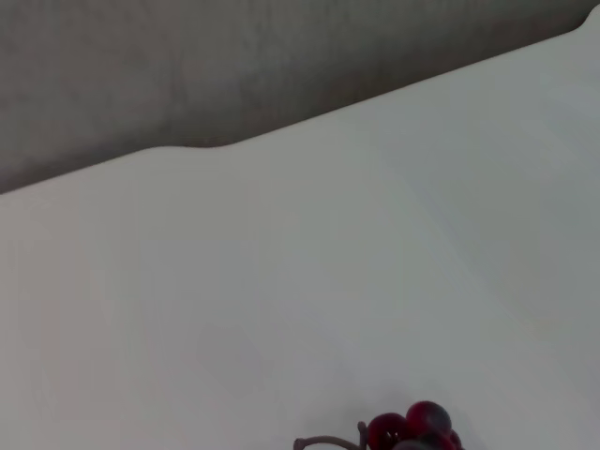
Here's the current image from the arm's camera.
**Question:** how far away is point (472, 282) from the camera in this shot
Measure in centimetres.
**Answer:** 36.2 centimetres from the camera.

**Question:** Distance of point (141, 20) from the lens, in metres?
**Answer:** Around 0.390 metres.

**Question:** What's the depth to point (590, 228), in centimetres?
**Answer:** The camera is 38.2 centimetres from point (590, 228).

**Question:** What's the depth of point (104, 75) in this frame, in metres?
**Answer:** 0.409 metres, roughly.

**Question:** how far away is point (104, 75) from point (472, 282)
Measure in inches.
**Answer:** Straight line: 11.4 inches.

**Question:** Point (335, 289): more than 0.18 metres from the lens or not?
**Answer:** yes

